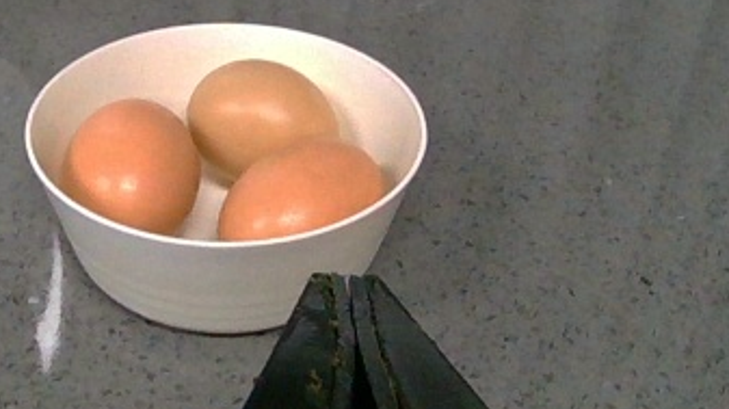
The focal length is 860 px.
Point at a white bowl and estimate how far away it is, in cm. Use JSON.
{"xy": [189, 280], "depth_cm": 22.2}
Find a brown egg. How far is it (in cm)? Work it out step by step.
Location: (130, 169)
Opposite edges: (72, 141), (197, 183)
Apparent size = sqrt((197 - 72)^2 + (183 - 141)^2) = 132 px
Real size: about 4.0 cm
Distance from the camera = focal length * real size / apparent size = 860 * 4.0 / 132 = 26.1 cm
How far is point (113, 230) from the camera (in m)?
0.216
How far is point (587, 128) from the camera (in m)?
0.345
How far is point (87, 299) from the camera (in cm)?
26.0
